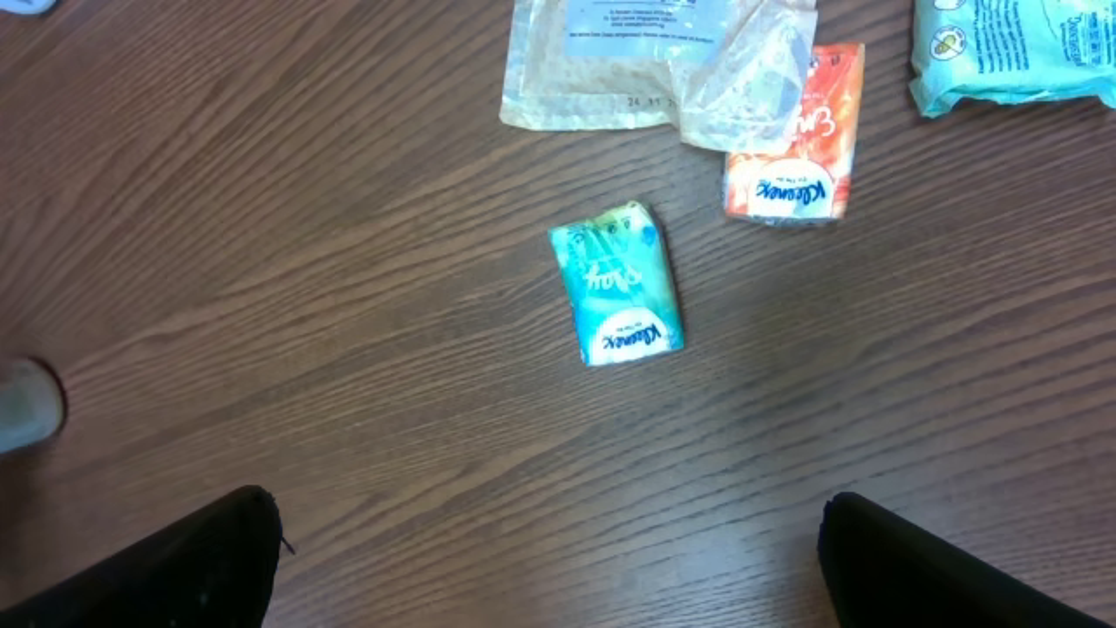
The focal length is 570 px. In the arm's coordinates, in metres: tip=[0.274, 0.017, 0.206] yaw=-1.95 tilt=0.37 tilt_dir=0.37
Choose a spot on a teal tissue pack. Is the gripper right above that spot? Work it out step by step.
Teal tissue pack: pixel (611, 250)
Spot straight below the gripper: (652, 324)
Gap right in the image ~ -0.020 m
Gap up in the image ~ 0.035 m
Image right, in the arm's axes = (cos(yaw), sin(yaw)) = (cos(-1.95), sin(-1.95)) = (-0.370, -0.929)
Image up, in the arm's axes = (-sin(yaw), cos(yaw)) = (0.929, -0.370)
Move = gap right * image right + gap up * image up = -0.020 * (-0.370, -0.929) + 0.035 * (0.929, -0.370) = (0.040, 0.006) m
Target = tip + move = (0.274, 0.017) + (0.040, 0.006) = (0.314, 0.023) m
Distance to move = sqrt(0.040**2 + 0.006**2) = 0.040 m
Lined up (within 0.02 m)? 0.040 >= 0.02, so no
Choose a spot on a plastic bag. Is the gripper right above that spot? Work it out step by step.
Plastic bag: pixel (691, 63)
Spot straight below the gripper: (652, 324)
Gap right in the image ~ 0.014 m
Gap up in the image ~ 0.117 m
Image right, in the arm's axes = (cos(yaw), sin(yaw)) = (cos(-1.95), sin(-1.95)) = (-0.370, -0.929)
Image up, in the arm's axes = (-sin(yaw), cos(yaw)) = (0.929, -0.370)
Move = gap right * image right + gap up * image up = 0.014 * (-0.370, -0.929) + 0.117 * (0.929, -0.370) = (0.104, -0.056) m
Target = tip + move = (0.274, 0.017) + (0.104, -0.056) = (0.378, -0.039) m
Distance to move = sqrt(0.104**2 + (-0.056)**2) = 0.118 m
Lined up (within 0.02 m)? 0.118 >= 0.02, so no
